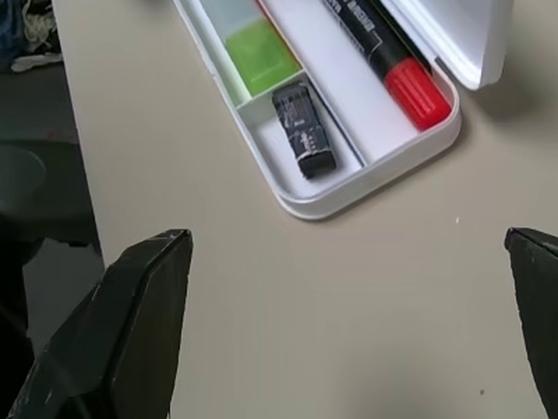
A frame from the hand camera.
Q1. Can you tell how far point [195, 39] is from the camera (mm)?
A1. 285

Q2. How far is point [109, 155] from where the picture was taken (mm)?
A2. 277

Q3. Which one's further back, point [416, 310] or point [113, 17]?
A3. point [113, 17]

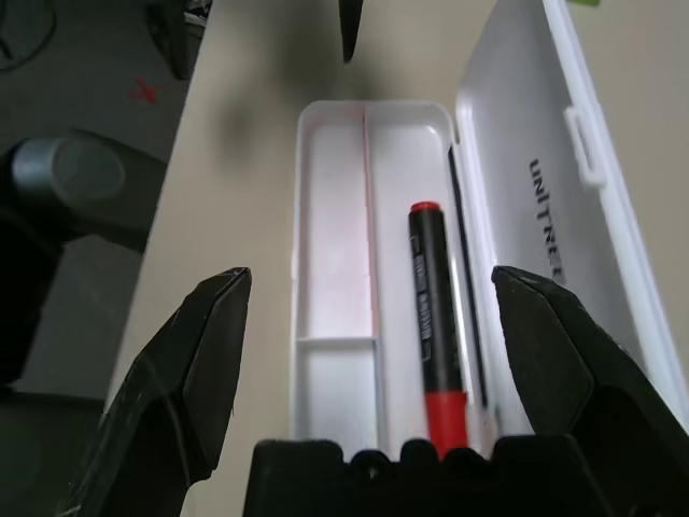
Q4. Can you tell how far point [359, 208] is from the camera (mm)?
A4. 221

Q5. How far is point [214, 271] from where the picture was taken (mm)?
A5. 212

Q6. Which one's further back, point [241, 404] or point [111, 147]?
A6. point [111, 147]

